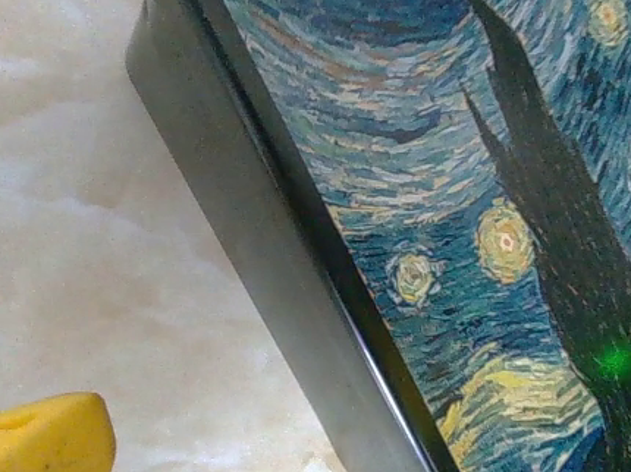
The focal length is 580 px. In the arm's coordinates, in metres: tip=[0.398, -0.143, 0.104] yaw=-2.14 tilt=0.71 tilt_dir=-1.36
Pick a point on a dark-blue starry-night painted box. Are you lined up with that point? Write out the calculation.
Dark-blue starry-night painted box: pixel (508, 123)
Spot straight below the gripper: (355, 407)
Error right in the image: about 0.028 m
Error up in the image: about 0.052 m
Image right, in the arm's axes = (cos(yaw), sin(yaw)) = (cos(-2.14), sin(-2.14)) = (-0.539, -0.842)
Image up, in the arm's axes = (-sin(yaw), cos(yaw)) = (0.842, -0.539)
Move = error right * image right + error up * image up = 0.028 * (-0.539, -0.842) + 0.052 * (0.842, -0.539) = (0.029, -0.052) m
Target = tip + move = (0.398, -0.143) + (0.029, -0.052) = (0.427, -0.195) m
Length of the move = sqrt(0.029^2 + (-0.052)^2) = 0.060 m
Lined up (within 0.02 m)? 0.060 >= 0.02, so no
